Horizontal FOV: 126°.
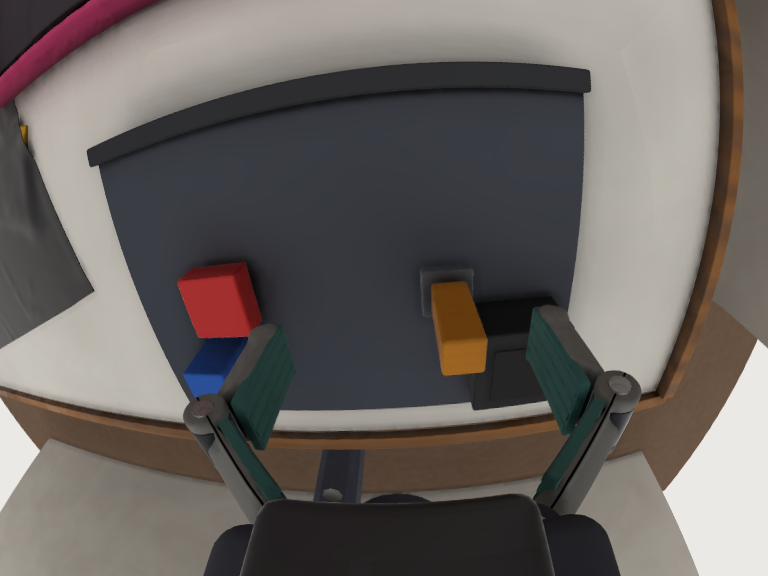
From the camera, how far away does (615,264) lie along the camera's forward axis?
267 mm

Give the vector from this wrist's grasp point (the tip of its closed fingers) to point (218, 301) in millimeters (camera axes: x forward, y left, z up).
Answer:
(73, 116, 12)

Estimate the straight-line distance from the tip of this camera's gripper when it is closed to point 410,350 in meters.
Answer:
0.13

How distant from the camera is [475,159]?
0.640 ft

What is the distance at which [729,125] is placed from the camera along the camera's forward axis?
0.592 feet

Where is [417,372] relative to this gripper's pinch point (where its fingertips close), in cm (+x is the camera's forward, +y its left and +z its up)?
(13.7, -1.7, -4.6)

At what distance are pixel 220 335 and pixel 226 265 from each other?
48 millimetres

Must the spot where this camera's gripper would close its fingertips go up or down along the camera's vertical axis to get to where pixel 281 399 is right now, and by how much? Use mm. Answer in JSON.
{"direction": "down", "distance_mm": 21}

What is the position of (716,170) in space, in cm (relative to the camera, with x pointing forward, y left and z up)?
(21.4, -32.1, 11.3)

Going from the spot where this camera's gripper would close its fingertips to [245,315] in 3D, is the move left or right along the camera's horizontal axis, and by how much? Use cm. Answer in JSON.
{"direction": "left", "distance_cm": 9.9}

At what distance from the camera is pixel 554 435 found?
143.7cm

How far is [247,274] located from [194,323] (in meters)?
0.05

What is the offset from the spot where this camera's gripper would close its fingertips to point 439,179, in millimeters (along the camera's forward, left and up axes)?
(68, -24, 86)

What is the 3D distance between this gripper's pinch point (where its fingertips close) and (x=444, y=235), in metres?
0.10

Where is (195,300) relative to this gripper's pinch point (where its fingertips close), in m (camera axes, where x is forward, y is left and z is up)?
(0.074, 0.134, 0.013)

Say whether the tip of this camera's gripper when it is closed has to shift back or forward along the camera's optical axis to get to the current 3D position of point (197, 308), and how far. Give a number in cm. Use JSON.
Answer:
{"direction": "forward", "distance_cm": 7.7}

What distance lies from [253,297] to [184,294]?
48 mm

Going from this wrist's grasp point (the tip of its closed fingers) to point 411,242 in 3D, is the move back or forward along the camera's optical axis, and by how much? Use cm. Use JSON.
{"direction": "forward", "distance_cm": 8.7}

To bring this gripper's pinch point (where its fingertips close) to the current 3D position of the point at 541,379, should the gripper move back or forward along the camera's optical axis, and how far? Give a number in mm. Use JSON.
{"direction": "back", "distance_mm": 19}

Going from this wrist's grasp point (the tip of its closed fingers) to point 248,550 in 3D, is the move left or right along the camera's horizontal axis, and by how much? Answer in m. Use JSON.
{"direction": "left", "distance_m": 0.024}
